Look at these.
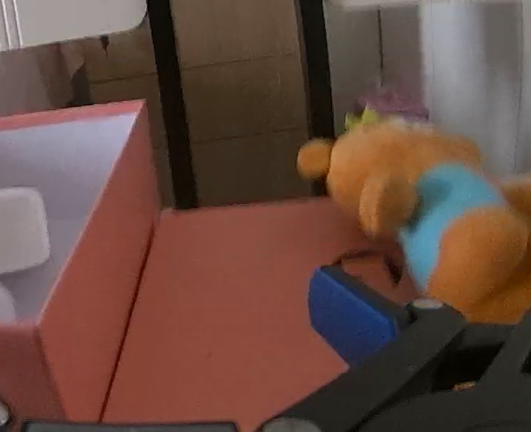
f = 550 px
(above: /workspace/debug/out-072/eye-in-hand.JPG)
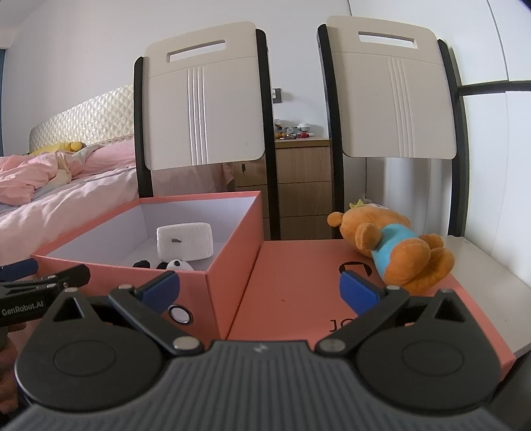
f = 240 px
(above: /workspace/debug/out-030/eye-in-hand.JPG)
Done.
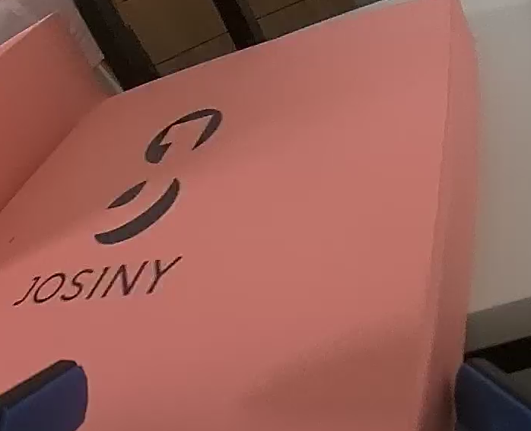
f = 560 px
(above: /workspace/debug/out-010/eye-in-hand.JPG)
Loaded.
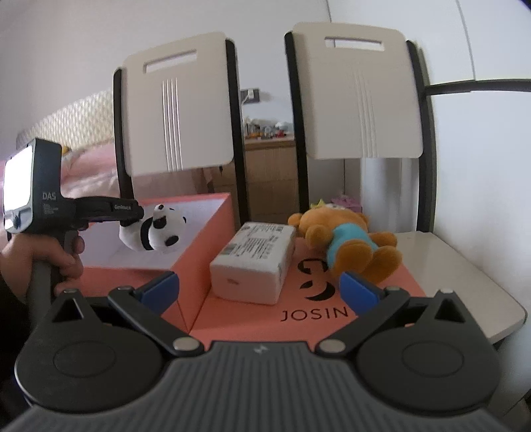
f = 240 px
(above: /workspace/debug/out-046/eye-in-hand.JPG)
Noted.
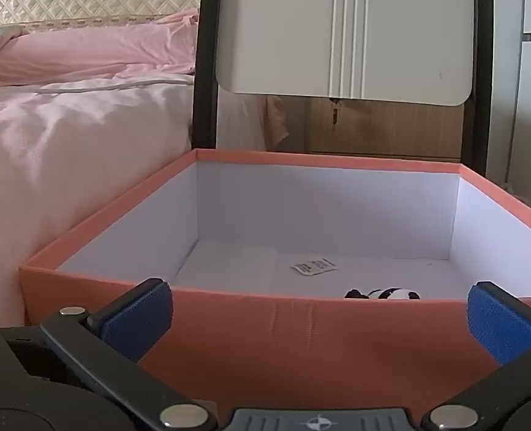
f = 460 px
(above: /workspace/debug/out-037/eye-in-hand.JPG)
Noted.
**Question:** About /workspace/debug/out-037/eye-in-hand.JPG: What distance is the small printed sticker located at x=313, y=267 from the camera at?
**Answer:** Approximately 0.48 meters.

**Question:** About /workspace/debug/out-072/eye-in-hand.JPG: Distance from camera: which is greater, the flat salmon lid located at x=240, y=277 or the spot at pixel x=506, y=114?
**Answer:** The spot at pixel x=506, y=114.

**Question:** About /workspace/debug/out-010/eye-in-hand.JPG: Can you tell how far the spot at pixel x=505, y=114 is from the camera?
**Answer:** Approximately 0.25 meters.

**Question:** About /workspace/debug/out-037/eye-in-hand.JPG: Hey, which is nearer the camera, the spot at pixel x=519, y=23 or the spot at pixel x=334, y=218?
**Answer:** The spot at pixel x=334, y=218.

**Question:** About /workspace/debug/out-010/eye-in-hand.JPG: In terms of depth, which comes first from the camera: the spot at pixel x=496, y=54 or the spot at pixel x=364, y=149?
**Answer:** The spot at pixel x=364, y=149.

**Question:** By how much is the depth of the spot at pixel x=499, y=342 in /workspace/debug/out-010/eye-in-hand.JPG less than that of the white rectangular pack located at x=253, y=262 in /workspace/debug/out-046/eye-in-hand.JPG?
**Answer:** 0.12 meters.

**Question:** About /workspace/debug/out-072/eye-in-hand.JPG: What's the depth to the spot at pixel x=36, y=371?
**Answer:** Approximately 0.20 meters.

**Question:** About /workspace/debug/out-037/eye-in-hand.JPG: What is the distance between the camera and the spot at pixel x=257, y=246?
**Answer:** Approximately 0.51 meters.

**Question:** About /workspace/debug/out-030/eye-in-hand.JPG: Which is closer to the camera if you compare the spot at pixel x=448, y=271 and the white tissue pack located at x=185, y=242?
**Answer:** The spot at pixel x=448, y=271.

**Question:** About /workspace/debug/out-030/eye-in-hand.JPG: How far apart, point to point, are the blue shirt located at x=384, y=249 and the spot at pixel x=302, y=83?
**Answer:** Approximately 1.21 meters.

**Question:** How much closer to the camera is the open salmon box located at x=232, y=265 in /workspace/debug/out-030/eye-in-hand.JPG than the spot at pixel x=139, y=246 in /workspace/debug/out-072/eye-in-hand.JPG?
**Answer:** 0.11 meters.

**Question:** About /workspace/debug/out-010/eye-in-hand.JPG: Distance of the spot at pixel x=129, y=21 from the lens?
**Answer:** Approximately 0.97 meters.

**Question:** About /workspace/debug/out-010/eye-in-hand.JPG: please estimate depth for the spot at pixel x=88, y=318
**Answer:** Approximately 0.19 meters.

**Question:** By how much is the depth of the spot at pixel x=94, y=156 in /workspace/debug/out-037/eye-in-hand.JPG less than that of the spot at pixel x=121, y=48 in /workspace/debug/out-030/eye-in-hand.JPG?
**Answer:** 0.91 meters.

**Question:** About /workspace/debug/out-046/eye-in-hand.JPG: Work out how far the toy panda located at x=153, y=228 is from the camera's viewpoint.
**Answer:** Approximately 0.26 meters.

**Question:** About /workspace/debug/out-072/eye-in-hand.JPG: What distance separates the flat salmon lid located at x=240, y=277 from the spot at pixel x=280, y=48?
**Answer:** Approximately 0.67 meters.

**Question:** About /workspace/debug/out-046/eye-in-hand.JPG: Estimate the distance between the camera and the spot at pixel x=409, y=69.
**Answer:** Approximately 0.43 meters.

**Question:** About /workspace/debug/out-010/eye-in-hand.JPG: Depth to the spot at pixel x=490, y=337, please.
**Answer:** Approximately 0.17 meters.

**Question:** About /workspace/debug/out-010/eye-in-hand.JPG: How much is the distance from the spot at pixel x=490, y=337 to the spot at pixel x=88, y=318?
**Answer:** Approximately 0.14 meters.

